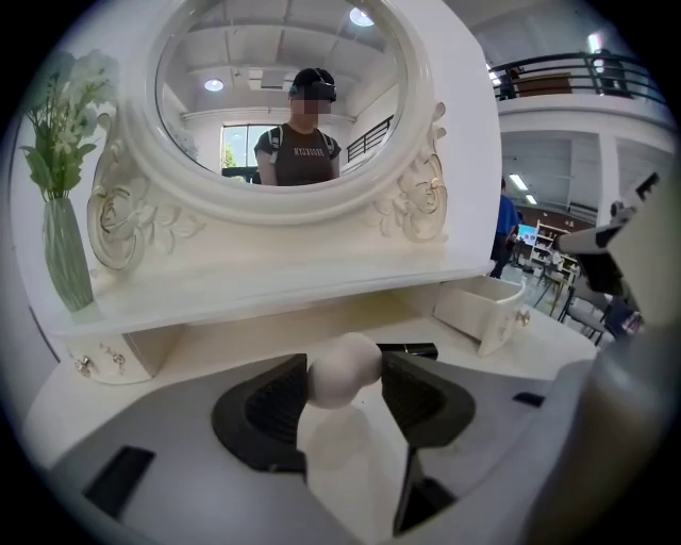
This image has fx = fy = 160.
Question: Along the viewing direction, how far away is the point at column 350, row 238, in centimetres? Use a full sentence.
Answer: The estimated depth of the point at column 350, row 238 from the camera is 25.4 centimetres.

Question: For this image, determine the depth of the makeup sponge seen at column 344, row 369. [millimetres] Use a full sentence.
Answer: The camera is separated from the makeup sponge seen at column 344, row 369 by 86 millimetres.

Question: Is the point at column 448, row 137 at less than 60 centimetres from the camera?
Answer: yes

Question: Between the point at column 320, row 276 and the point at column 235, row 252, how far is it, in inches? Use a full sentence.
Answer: A straight line from the point at column 235, row 252 to the point at column 320, row 276 would be 5.1 inches long.

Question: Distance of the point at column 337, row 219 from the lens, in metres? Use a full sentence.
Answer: From where the picture was taken, the point at column 337, row 219 is about 0.234 metres away.

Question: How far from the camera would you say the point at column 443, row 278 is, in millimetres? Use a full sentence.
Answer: The z-distance from the camera to the point at column 443, row 278 is 179 millimetres.

